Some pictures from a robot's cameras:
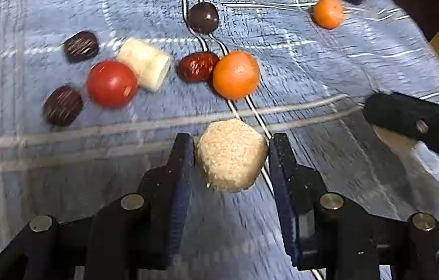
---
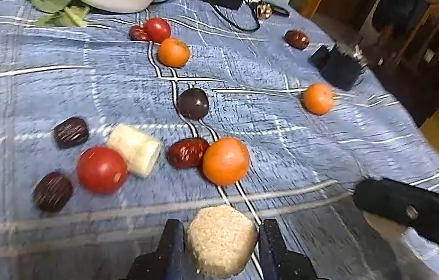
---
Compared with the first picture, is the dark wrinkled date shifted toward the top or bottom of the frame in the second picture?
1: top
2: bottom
2

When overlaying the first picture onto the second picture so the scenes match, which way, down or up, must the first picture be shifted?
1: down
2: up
1

